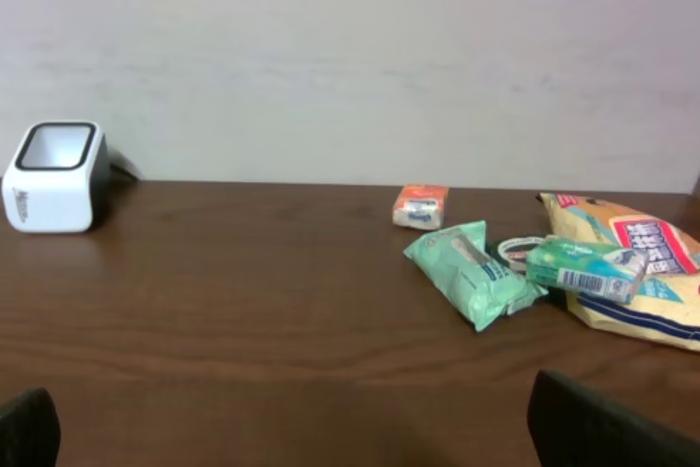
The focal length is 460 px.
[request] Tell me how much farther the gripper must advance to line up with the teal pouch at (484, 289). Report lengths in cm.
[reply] 25.0
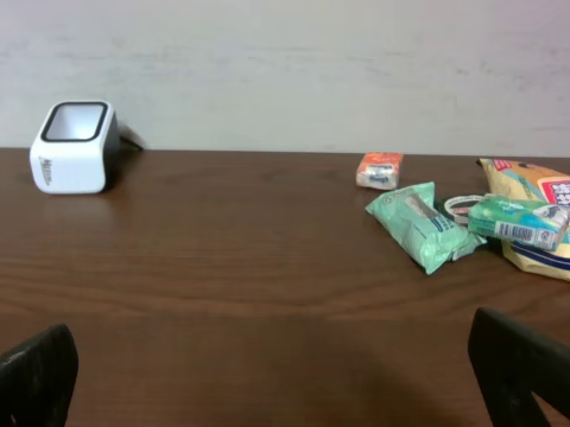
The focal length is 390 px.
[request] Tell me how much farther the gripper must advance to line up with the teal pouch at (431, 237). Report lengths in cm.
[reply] 25.1
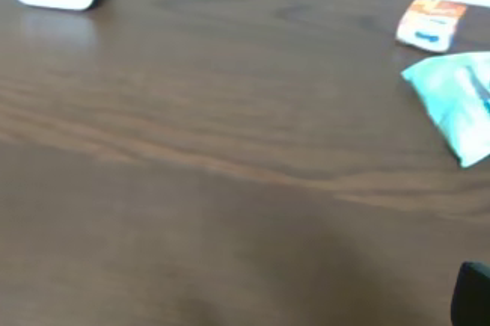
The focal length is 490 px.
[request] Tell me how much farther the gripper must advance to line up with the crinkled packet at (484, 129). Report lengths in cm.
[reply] 28.0
